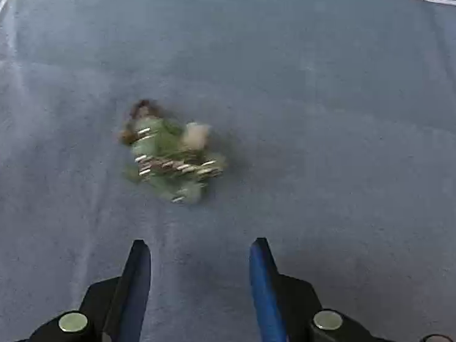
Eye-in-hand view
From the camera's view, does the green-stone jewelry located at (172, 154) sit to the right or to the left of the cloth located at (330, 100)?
left
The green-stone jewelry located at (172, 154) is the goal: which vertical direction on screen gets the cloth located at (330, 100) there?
down
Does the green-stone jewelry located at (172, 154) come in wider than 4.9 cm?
no
